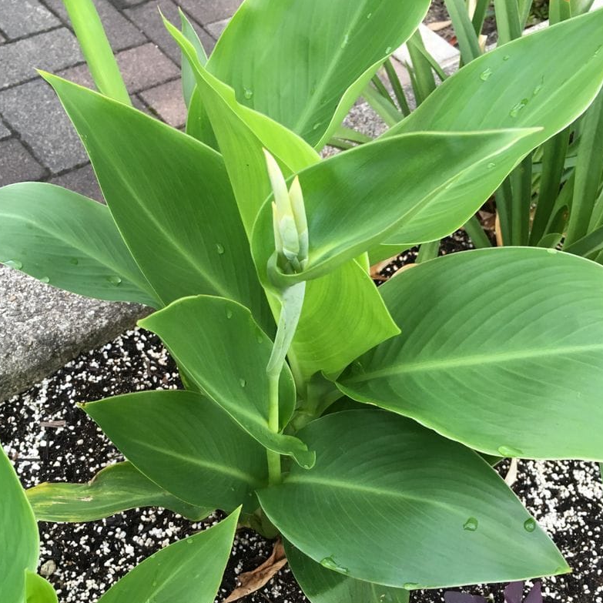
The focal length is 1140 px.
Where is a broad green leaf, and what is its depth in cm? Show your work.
Position in the image: (403, 507)
Edges: (290, 473), (562, 556)
Size in pixels = √((562 - 290)² + (556 - 473)²) = 284 px
Real size ≈ 23.0 cm
Distance = focal length × real size / size in pixels = 1140 × 23.0 / 284 = 92.3 cm
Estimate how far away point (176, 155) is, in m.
0.870
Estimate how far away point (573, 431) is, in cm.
84.8
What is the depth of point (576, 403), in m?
0.862
